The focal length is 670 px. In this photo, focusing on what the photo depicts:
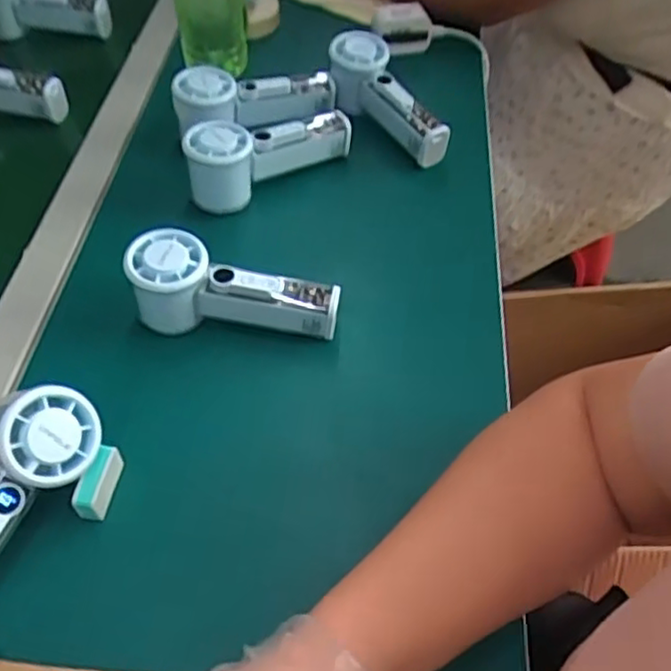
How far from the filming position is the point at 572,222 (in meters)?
0.939

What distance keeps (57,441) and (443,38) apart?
24.83 inches

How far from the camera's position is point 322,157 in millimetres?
610

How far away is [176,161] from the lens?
0.645 metres

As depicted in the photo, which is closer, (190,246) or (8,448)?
(8,448)

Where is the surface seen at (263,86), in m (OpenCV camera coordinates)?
(-0.065, -0.225, 0.607)

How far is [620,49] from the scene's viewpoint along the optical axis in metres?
0.809

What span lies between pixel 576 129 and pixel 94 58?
1.966ft

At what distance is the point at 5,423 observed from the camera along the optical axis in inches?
14.71

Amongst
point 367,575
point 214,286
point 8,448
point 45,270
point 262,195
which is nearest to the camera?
point 367,575

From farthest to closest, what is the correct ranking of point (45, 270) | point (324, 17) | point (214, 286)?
point (324, 17)
point (45, 270)
point (214, 286)

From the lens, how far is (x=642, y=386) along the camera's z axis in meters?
0.343

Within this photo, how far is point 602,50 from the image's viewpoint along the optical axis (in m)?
0.810

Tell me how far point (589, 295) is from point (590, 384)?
62.5 centimetres

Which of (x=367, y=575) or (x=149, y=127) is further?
(x=149, y=127)

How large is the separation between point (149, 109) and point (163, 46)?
0.125 meters

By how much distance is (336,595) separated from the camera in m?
0.305

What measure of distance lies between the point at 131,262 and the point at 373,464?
0.424 metres

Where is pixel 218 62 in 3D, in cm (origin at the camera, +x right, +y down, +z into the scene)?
(-12.3, -28.7, 70.5)

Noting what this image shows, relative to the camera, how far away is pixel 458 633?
1.057 ft

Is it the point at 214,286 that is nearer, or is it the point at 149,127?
the point at 214,286

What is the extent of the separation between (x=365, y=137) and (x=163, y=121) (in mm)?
187

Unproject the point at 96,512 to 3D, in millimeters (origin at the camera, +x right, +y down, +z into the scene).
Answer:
(-144, 107, 405)
